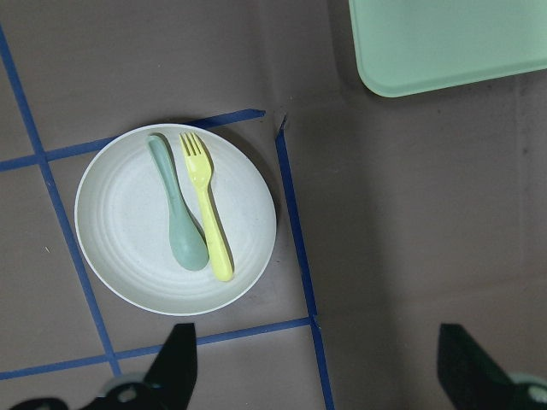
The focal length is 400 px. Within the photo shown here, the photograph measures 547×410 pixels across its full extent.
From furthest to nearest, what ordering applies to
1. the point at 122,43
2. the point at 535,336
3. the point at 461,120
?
the point at 535,336, the point at 461,120, the point at 122,43

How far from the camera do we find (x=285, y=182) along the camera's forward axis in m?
0.417

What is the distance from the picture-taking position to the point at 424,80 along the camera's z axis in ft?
1.276

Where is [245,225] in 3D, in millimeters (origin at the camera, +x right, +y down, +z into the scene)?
(-37, 22, 425)

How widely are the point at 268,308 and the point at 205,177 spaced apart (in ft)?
0.555

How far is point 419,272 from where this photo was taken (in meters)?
0.446

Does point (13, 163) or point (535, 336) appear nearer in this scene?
point (13, 163)

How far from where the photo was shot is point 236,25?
37.3 cm

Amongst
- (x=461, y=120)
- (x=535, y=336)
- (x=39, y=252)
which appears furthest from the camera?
(x=535, y=336)

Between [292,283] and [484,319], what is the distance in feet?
0.749

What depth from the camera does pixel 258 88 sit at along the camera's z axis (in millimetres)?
390

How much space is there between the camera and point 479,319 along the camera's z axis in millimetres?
464

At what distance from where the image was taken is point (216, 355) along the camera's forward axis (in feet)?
1.550

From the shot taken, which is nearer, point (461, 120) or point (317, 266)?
point (461, 120)

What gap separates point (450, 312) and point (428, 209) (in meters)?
0.129

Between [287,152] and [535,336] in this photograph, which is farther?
[535,336]

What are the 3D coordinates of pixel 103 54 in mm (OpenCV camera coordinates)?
(-168, -143, 378)

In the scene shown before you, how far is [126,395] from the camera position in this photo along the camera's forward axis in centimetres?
9.7

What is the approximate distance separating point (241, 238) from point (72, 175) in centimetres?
18.6

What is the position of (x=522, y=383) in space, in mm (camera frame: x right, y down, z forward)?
(61, 45, 101)

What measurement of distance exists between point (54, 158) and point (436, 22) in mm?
397

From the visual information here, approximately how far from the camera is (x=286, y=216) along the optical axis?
42.8 centimetres

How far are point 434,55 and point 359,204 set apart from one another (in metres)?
0.162
